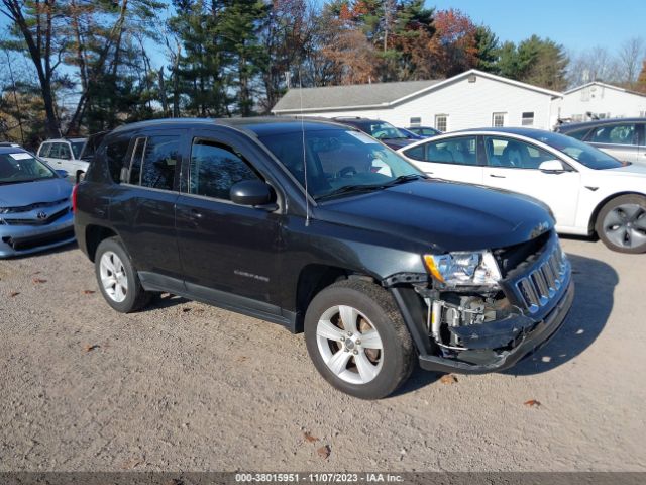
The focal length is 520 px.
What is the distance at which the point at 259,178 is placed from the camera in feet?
13.0

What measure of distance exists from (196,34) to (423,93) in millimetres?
18896

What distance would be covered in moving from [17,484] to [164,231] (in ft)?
7.33

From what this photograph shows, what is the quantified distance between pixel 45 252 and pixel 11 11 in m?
28.4

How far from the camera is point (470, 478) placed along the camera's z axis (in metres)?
2.79

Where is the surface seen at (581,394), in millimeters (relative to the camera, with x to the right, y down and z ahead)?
(1741, 1022, 3488)

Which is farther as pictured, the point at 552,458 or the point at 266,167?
the point at 266,167

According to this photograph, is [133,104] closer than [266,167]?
No

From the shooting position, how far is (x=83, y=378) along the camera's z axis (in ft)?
13.3

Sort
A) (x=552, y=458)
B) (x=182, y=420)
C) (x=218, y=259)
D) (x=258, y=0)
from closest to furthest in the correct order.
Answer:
(x=552, y=458), (x=182, y=420), (x=218, y=259), (x=258, y=0)

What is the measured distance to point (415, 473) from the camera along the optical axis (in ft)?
9.39

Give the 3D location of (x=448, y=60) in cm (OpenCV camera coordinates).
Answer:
(1402, -2032, 5784)

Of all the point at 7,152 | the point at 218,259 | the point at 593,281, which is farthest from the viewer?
the point at 7,152

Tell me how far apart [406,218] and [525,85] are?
3213cm

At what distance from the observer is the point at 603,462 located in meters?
2.85

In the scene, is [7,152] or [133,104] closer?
[7,152]

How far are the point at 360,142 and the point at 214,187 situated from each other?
1.40 metres

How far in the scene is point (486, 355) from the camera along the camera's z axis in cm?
317

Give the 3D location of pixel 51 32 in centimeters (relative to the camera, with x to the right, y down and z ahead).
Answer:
(-1642, -1269, 3142)

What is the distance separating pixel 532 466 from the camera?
9.36 ft

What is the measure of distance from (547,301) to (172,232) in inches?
119

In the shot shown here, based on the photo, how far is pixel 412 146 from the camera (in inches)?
339

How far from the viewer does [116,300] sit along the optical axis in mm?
5387
